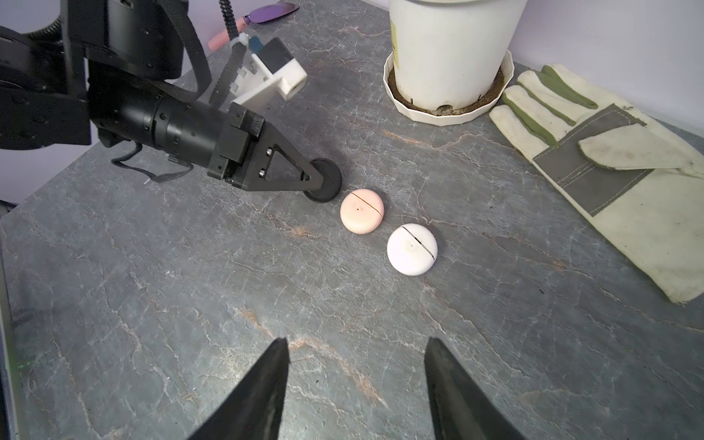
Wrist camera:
The smooth white plastic flowerpot stays where it is. Does the matte pink case at [362, 211] need to move up or down in the image to get there? Answer: Up
If the matte pink case at [362, 211] marks the destination, how far should the white case at [411, 249] travel left/right, up/down and forward/back as the camera sees it? Answer: 4.8 cm to the left / 3.6 cm up / 2.5 cm forward
Horizontally, relative to the cream fabric work glove, is the smooth white plastic flowerpot left or right in the picture? Answer: Left
Up or down in the image: which way must the smooth white plastic flowerpot move to reach the cream fabric work glove? Answer: Down
Assess: is the matte pink case at [362, 211] narrow enough for a finger spread of 8.7 cm? Answer yes or no. Answer: Yes
